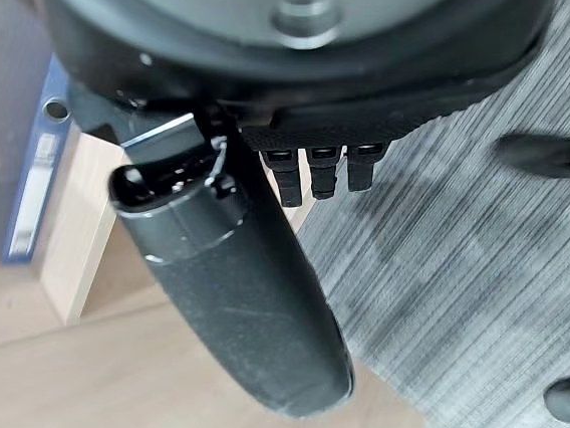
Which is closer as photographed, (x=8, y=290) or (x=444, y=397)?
(x=8, y=290)

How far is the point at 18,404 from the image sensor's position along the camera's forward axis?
28.5cm

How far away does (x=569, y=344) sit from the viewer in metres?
0.472

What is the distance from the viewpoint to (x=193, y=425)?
0.368 metres

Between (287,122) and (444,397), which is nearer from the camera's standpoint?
(287,122)

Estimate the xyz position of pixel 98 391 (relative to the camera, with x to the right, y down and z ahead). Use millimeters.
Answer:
(-205, 195, 333)

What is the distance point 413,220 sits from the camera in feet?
1.914

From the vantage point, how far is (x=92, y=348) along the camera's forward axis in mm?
357

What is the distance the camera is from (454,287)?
55.1 centimetres

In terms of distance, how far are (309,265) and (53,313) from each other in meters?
0.412

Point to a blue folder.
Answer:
[10, 164]

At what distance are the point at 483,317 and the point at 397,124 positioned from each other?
59.7 cm

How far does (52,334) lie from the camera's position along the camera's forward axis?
0.343 m

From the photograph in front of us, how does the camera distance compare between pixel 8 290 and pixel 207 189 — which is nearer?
pixel 207 189

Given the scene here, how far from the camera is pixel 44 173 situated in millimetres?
359

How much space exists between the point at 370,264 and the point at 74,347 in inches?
19.82

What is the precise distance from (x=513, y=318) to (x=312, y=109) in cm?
62.2

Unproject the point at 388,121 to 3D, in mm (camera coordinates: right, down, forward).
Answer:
(23, -21, 68)
